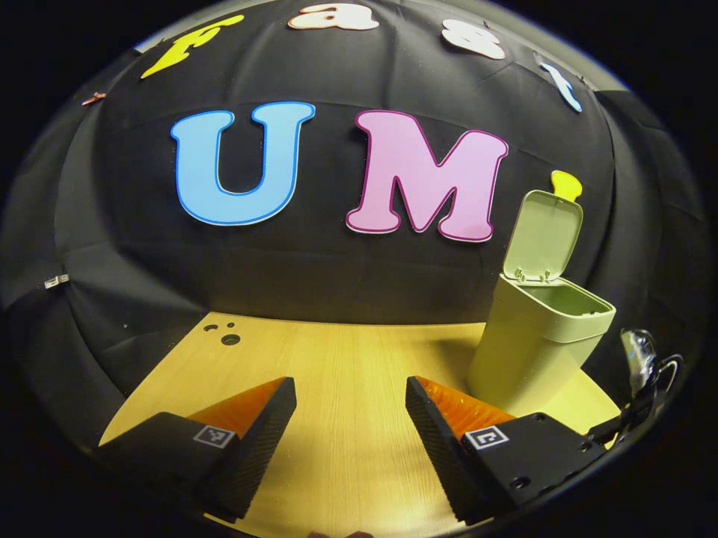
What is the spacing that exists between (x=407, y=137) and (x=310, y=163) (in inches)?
8.12

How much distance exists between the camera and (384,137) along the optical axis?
410 mm

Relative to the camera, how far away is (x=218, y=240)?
0.478 meters

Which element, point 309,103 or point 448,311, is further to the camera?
point 448,311

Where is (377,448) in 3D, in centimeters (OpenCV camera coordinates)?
(3.3, 31.9, 27.3)

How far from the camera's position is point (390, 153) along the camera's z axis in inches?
16.78

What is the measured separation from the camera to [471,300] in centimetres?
61.9

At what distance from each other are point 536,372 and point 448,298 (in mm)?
359

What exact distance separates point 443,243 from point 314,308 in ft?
1.215

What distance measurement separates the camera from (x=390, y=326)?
25.72 inches

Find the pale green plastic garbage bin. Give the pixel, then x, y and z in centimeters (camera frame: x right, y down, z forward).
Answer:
(533, 344), at (26.6, 12.5, 27.3)

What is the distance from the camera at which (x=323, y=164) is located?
0.427 metres

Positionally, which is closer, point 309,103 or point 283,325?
point 309,103

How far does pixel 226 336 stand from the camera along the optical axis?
1.763 ft

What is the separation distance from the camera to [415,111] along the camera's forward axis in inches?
15.22

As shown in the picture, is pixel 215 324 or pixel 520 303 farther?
pixel 215 324

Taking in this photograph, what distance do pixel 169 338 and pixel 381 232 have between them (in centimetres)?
70.6

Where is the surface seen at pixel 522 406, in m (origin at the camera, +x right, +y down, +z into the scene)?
(0.300, 0.276, 0.285)
